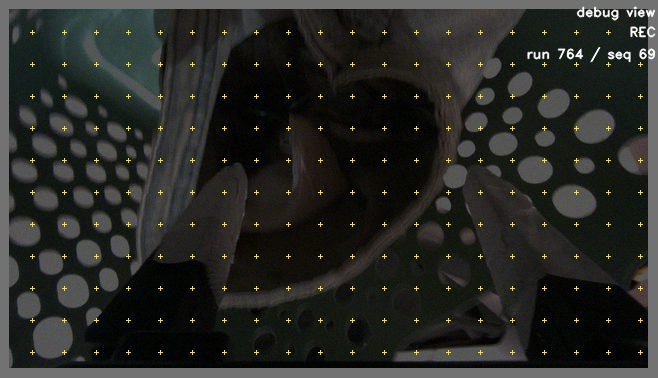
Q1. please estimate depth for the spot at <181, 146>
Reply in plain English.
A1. Around 17.9cm.

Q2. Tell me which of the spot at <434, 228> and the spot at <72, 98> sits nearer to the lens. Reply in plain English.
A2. The spot at <434, 228> sits closer.

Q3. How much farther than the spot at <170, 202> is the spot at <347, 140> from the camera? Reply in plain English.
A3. 6.1cm, approximately.

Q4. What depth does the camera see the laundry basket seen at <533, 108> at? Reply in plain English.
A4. I'd say 21.9cm.

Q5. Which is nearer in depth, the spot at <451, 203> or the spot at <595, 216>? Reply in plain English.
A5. The spot at <595, 216> is nearer.

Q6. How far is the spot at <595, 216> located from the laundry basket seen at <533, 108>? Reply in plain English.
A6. About 8.2cm apart.

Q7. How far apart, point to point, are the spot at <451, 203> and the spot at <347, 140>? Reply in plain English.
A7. roughly 8.6cm

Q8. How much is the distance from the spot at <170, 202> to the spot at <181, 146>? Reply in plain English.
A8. Roughly 3.2cm.

